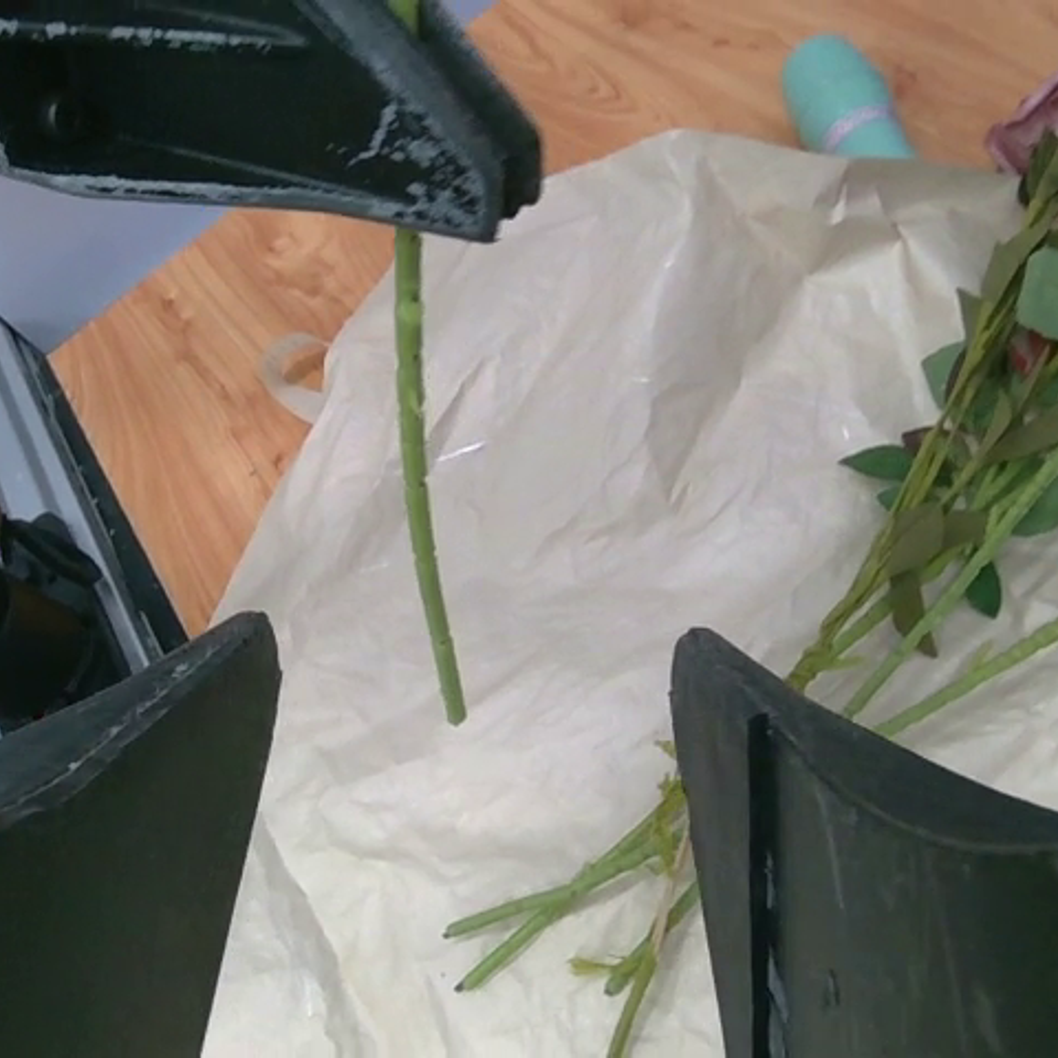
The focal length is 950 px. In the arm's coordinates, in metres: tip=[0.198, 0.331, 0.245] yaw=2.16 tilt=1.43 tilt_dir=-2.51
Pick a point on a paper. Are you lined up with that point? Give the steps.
Paper: pixel (695, 320)
Going straight down, the gripper lands at: (704, 892)
Gap right in the picture ~ 0.026 m
Gap up in the picture ~ 0.222 m
Picture right, in the arm's axes = (cos(yaw), sin(yaw)) = (cos(2.16), sin(2.16)) = (-0.556, 0.831)
Picture up, in the arm's axes = (-sin(yaw), cos(yaw)) = (-0.831, -0.556)
Move = gap right * picture right + gap up * picture up = 0.026 * (-0.556, 0.831) + 0.222 * (-0.831, -0.556) = (-0.199, -0.102) m
New position = tip + move = (0.198, 0.331) + (-0.199, -0.102) = (-0.001, 0.229) m
Length of the move = sqrt((-0.199)**2 + (-0.102)**2) = 0.224 m
Lined up (within 0.02 m)? 0.224 >= 0.02, so no
